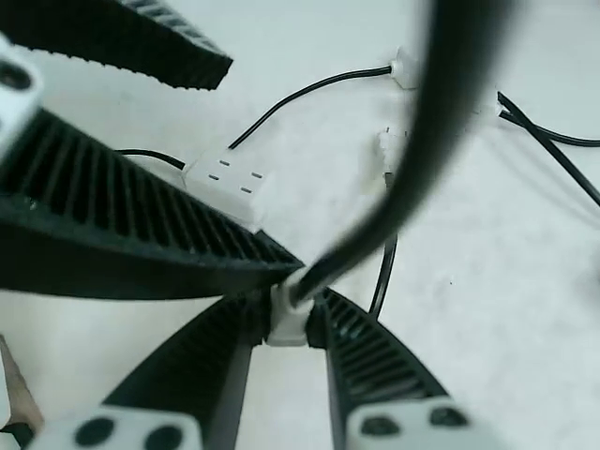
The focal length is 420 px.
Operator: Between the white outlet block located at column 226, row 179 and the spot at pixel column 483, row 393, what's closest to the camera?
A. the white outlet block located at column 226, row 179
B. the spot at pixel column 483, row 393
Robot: B. the spot at pixel column 483, row 393
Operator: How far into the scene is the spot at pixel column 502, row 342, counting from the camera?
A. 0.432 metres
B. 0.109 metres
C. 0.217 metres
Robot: C. 0.217 metres
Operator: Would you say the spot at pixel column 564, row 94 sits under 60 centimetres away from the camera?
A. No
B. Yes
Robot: B. Yes
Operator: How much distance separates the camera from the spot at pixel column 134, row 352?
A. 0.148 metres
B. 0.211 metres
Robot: B. 0.211 metres
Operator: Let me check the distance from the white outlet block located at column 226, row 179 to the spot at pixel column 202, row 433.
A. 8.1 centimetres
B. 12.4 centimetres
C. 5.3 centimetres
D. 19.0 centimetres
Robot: D. 19.0 centimetres
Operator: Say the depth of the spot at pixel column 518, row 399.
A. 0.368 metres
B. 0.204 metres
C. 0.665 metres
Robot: B. 0.204 metres
